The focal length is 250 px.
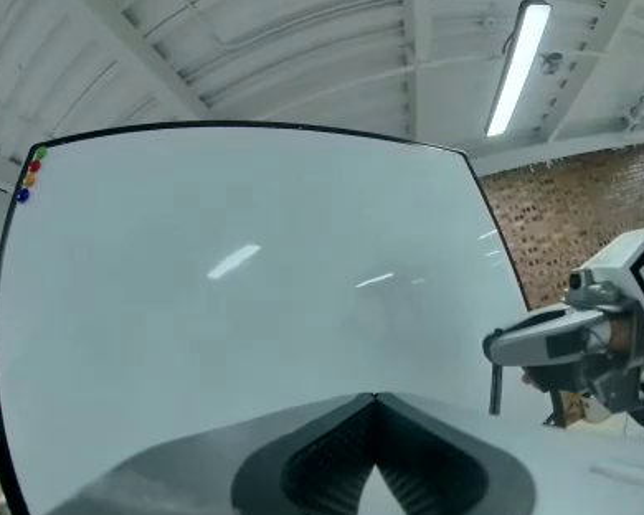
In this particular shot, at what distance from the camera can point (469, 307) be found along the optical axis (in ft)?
1.64

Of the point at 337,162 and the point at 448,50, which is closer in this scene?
the point at 337,162

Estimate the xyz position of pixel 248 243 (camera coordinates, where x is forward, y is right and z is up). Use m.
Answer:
(0.427, -0.126, 0.024)

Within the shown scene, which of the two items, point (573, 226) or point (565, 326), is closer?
point (565, 326)

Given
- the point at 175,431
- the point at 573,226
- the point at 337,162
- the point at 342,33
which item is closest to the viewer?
the point at 175,431

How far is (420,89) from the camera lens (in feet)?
5.08

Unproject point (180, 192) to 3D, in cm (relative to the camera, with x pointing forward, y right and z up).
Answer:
(42.5, -25.5, 11.6)

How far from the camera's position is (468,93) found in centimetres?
159.5

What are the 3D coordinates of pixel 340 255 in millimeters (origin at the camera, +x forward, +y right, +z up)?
(465, 35, 5)

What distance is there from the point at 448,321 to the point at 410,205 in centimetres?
27.9

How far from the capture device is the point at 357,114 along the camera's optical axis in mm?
1858

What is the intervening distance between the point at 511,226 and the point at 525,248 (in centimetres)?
25.6

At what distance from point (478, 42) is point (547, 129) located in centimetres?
146.0

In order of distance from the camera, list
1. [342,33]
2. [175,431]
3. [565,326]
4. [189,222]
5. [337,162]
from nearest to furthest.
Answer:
[565,326] → [175,431] → [189,222] → [337,162] → [342,33]

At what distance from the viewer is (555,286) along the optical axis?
5.616ft

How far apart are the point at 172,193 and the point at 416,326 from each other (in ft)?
1.70

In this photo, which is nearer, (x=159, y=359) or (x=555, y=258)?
(x=159, y=359)

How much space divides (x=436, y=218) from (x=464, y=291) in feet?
0.62

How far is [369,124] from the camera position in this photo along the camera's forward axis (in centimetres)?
197.6

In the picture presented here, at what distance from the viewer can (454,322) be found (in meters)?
0.48

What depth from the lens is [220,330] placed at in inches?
14.54

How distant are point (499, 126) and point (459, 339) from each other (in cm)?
187.7

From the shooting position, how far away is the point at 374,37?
1.23m
